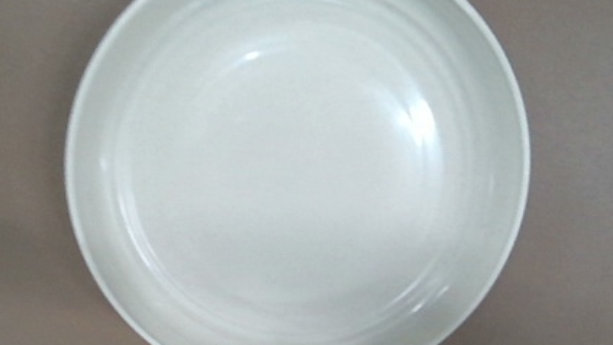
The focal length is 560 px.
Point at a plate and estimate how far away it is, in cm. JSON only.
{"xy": [297, 158], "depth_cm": 25.7}
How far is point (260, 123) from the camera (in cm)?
25.1
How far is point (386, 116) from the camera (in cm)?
25.3
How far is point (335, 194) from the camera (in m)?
0.26
